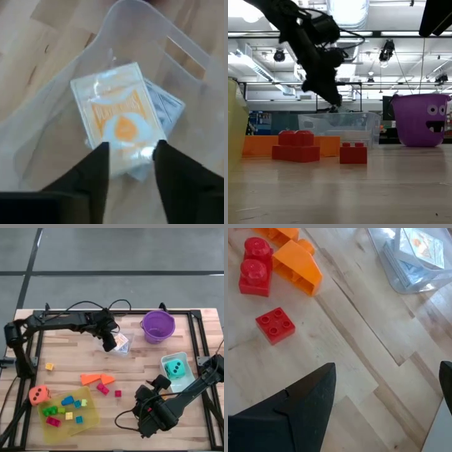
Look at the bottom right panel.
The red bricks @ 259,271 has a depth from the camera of 10 in.
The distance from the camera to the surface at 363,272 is 13 in.
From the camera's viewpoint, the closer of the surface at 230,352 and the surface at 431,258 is the surface at 230,352.
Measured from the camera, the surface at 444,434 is 11 in away.
